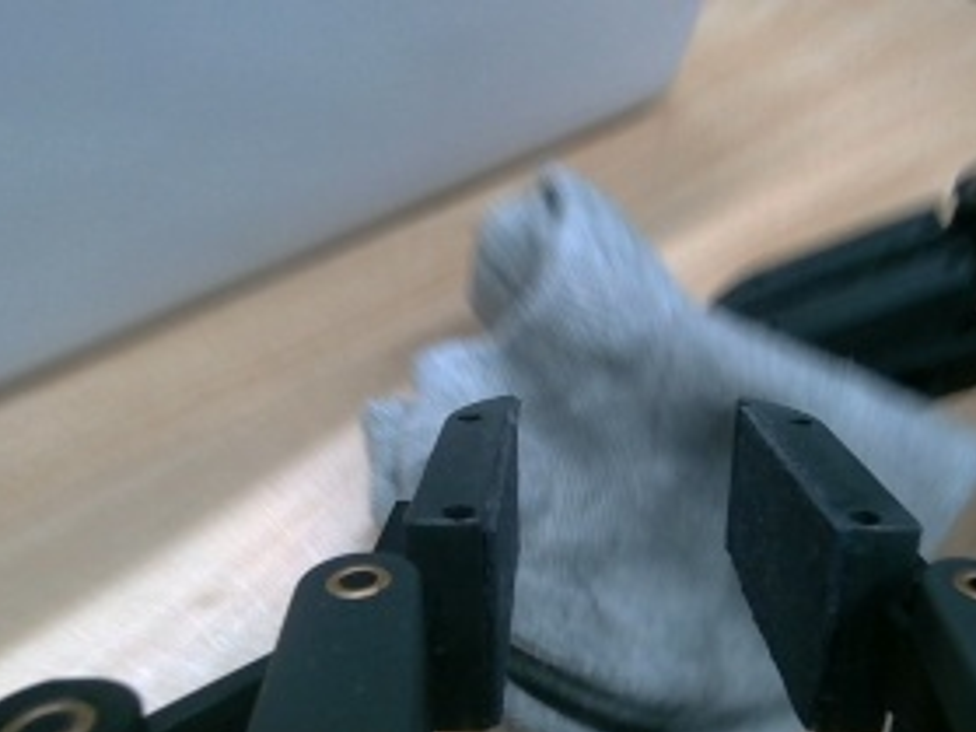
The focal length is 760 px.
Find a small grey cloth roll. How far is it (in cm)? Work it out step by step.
Location: (648, 705)
Endpoints: (507, 707), (747, 328)
Apparent span = sqrt((747 - 507)^2 + (707 - 328)^2) = 449 px
True span: about 5.8 cm
Distance from the camera = focal length * true span / apparent span = 760 * 5.8 / 449 = 9.8 cm
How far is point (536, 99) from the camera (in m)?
0.191
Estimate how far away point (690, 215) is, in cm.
21.0
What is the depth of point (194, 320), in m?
0.154
